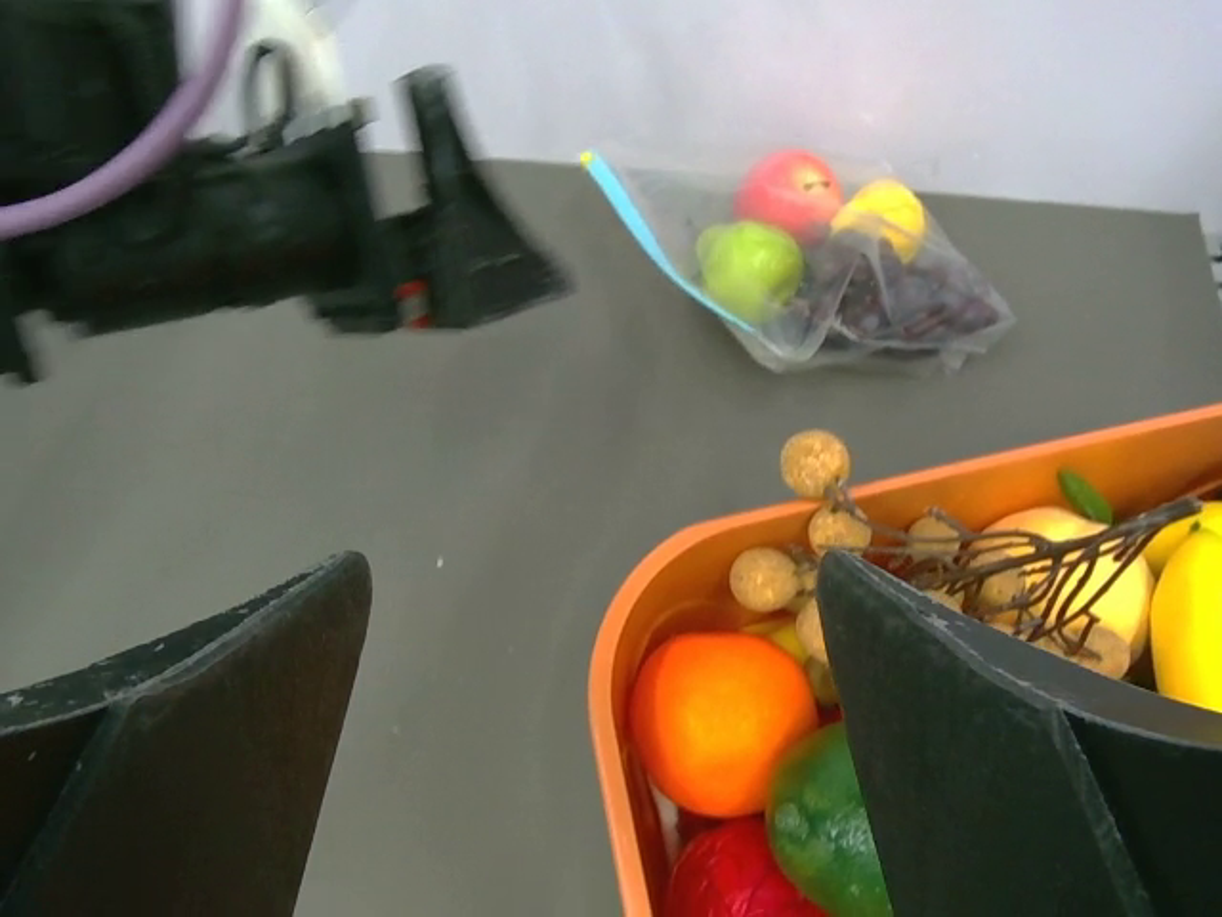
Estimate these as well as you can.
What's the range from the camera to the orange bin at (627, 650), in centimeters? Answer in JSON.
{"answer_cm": 29.7}
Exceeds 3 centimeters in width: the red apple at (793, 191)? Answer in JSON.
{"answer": true}
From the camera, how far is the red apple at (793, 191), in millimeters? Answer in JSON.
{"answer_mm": 541}
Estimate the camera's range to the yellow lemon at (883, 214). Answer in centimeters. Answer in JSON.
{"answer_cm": 53.8}
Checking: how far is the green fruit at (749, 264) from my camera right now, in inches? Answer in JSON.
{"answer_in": 20.2}
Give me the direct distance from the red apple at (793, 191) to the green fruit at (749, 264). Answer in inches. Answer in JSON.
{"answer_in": 3.0}
